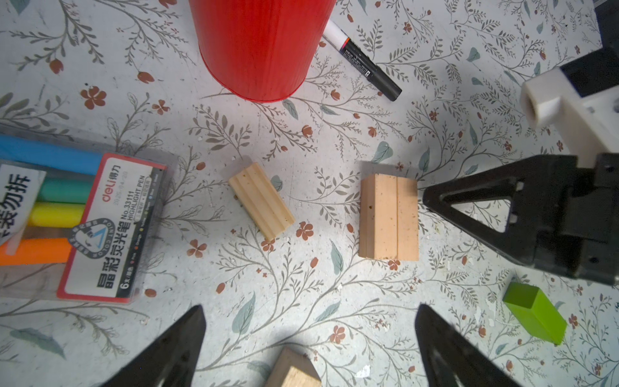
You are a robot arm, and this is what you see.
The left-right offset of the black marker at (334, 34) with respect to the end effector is 1 in to the right.
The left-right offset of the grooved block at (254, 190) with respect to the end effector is 2 in to the left.
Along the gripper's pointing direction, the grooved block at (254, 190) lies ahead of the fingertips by 4 in.
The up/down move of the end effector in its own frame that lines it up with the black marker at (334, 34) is 5 in up.
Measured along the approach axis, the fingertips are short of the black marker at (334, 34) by 9 in.
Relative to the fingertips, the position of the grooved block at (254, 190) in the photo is higher.
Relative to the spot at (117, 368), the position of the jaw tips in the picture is higher.
